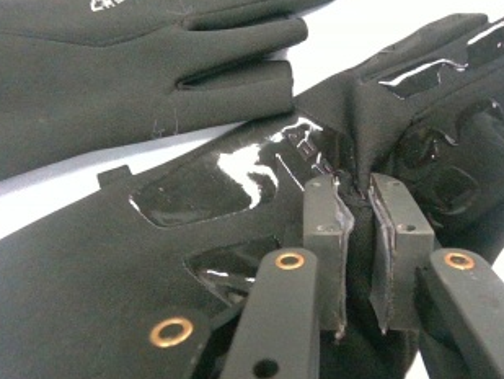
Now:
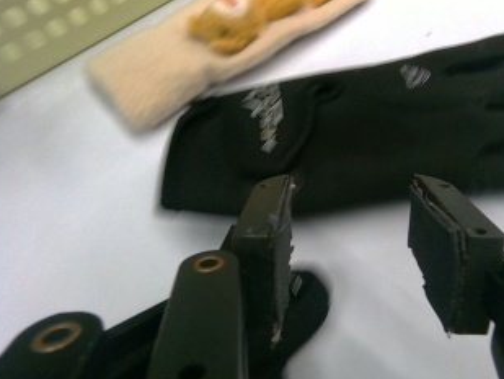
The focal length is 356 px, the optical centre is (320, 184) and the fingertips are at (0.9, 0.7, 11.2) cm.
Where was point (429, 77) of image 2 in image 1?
out of view
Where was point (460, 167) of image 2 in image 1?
[146, 108]
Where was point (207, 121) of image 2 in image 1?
out of view
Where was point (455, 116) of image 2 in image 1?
[146, 43]
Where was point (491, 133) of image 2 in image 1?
[187, 60]
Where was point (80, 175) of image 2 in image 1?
out of view
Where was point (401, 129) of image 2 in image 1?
[75, 65]
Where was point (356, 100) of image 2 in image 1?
[11, 35]
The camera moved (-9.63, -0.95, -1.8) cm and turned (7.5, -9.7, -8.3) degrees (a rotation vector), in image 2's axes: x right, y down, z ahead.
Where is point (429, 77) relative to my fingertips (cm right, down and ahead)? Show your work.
Same point in image 1: out of view, so can't triangulate
Estimated depth ~ 17.6 cm
Right of the camera = (x - centre x) * depth / focal length = (429 - 320) * 17.6 / 356 = 5.4 cm
Down from the camera = (y - centre y) * depth / focal length = (77 - 184) * 17.6 / 356 = -5.3 cm
From the fingertips = (right, down, depth) - fingertips = (5.4, -5.3, 17.6) - (0.9, 0.7, 11.2) = (4.5, -6.0, 6.4) cm
If I closed now, would that point be between the fingertips? no
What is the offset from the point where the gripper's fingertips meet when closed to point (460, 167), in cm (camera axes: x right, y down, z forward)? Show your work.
Same point in image 1: (146, 108)
Lens distortion: small
With the camera's turn undone = (146, 108) rotated by (-7.5, 9.7, 8.3) degrees = (227, 141)
Disparity in x = 227 - 460 = -233 px
Pixels from centre = 227 - 320 = -93 px
Depth = (focal length * move right - pixels from centre * move ahead) / disparity = (356 * (-9.63) - (-93) * (-1.8)) / (-233) = (-3428.28 - 167.4) / (-233) = -3595.68 / (-233) = 15.4 cm
Right of the camera = (x - centre x) * depth / focal length = (460 - 320) * 15.4 / 356 = 6.1 cm
Down from the camera = (y - centre y) * depth / focal length = (167 - 184) * 15.4 / 356 = -0.7 cm
From the fingertips = (right, down, depth) - fingertips = (6.1, -0.7, 15.4) - (0.9, 0.7, 11.2) = (5.2, -1.4, 4.2) cm
If I closed now, would that point be between the fingertips? no
